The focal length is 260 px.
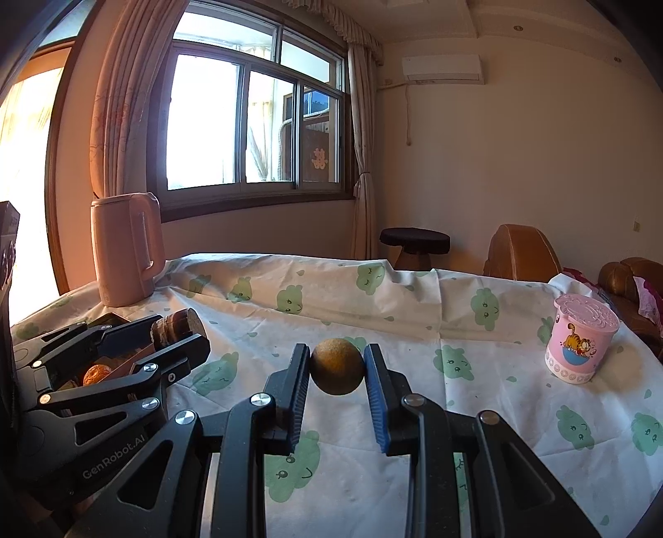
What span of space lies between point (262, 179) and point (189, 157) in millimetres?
565

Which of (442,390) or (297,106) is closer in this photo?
(442,390)

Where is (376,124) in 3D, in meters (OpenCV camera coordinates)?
(0.442, -1.669, 2.234)

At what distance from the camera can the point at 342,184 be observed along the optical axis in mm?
2219

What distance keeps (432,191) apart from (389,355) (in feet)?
7.548

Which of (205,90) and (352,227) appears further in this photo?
(352,227)

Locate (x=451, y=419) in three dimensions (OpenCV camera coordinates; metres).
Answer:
(0.039, 0.045, 0.070)

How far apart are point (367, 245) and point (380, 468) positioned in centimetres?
229.8

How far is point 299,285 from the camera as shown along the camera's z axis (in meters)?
0.387

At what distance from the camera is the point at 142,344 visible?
134mm

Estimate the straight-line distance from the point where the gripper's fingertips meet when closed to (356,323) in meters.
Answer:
0.212

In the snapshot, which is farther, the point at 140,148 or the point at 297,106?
the point at 297,106

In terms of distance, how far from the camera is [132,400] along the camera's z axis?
0.075m

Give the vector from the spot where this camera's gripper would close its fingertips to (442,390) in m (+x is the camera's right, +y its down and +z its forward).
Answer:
(0.105, 0.066, 0.090)

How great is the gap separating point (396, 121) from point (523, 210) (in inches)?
58.57

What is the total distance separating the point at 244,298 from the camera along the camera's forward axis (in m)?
0.399

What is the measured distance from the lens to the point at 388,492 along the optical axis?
12.6 centimetres

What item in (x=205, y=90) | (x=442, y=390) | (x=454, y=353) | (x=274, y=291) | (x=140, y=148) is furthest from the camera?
(x=205, y=90)

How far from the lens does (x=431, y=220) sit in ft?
7.449

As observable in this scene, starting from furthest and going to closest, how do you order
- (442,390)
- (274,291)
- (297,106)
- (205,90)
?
1. (297,106)
2. (205,90)
3. (274,291)
4. (442,390)

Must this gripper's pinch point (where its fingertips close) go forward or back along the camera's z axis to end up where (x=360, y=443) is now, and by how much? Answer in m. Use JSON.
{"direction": "forward", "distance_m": 0.040}

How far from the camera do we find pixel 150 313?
13.76 inches

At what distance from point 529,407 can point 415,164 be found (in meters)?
2.458

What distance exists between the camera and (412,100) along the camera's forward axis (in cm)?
195.0

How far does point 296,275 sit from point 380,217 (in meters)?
2.313

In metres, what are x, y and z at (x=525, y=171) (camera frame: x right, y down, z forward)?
(1.680, -0.996, 1.598)

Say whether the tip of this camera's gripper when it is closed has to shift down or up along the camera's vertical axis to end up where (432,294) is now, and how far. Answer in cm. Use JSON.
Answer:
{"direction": "up", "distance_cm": 2.4}
